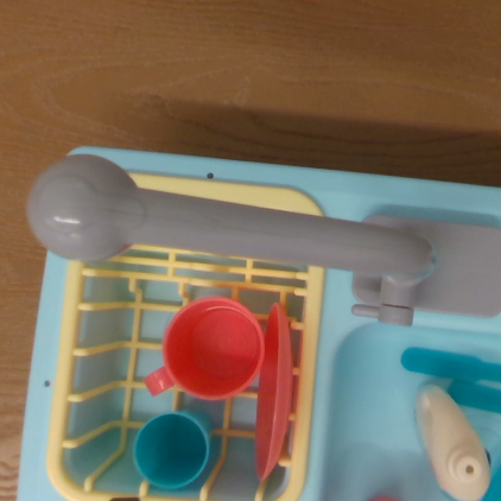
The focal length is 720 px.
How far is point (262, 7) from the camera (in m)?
0.518
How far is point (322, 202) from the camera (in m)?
0.413
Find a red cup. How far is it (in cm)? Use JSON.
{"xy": [211, 349], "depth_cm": 45.8}
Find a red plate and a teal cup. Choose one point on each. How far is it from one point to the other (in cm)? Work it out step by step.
Red plate: at (273, 387), depth ~ 39.2 cm
Teal cup: at (172, 450), depth ~ 44.7 cm
Offset across the image ~ 8.2 cm
Depth offset = 44.7 - 39.2 = 5.5 cm
Straight-line distance = sqrt(offset across the image**2 + depth offset**2) = sqrt(8.2**2 + 5.5**2) = 9.9 cm
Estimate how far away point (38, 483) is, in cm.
40.4
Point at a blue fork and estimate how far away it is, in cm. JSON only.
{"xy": [496, 373], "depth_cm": 46.5}
